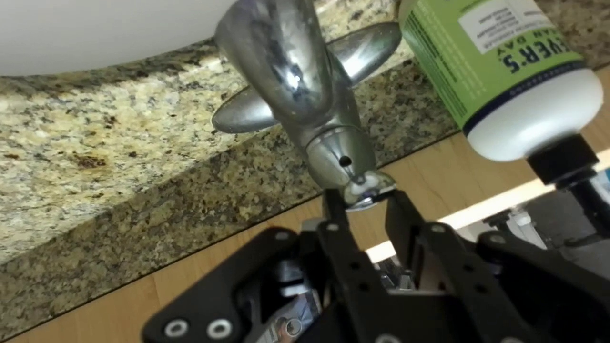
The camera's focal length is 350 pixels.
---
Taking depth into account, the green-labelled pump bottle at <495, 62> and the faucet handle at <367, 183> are 93mm apart.
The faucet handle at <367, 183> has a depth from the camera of 169mm.
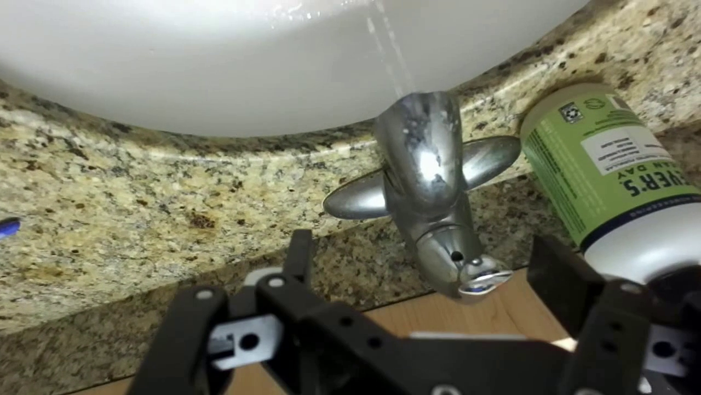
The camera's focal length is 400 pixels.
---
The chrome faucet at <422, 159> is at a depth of 190mm.
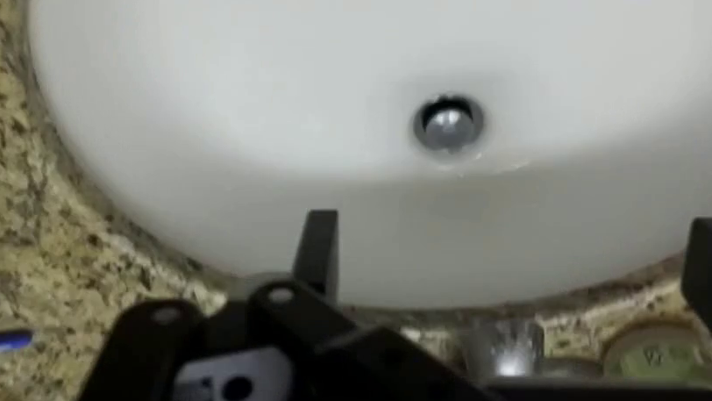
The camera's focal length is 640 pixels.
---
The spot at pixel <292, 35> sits 310mm from the camera.
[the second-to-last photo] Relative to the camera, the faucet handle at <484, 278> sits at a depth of 181mm.
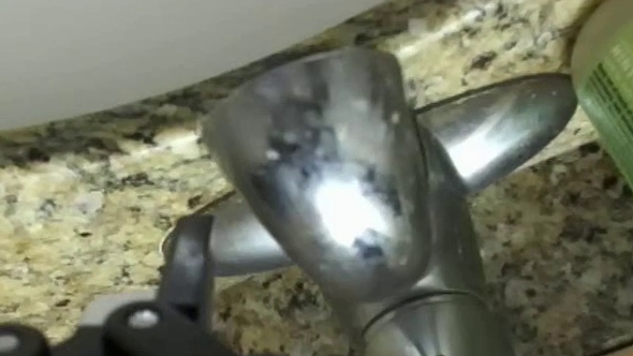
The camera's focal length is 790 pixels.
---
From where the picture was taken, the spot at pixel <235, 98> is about 148mm away.
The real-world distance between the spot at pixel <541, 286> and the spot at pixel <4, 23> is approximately 210mm.
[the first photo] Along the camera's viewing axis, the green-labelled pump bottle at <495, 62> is 182mm out.
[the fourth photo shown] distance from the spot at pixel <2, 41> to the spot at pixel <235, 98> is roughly 112mm
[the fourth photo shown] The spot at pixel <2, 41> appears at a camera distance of 227mm.
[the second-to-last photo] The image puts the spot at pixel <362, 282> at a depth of 416mm.
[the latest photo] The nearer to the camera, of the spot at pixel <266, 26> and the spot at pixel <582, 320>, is the spot at pixel <266, 26>.
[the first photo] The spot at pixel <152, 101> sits 240mm from the camera.
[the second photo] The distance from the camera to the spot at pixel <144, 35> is 226mm.
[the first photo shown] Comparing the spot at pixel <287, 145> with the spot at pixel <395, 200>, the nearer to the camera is the spot at pixel <395, 200>.
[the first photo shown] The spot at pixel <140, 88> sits 226mm from the camera.
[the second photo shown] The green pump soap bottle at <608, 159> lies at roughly 229mm from the camera.
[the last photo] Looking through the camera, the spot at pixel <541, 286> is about 302mm away.
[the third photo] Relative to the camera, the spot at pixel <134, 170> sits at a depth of 353mm.
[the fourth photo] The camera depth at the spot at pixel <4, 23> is 223mm.
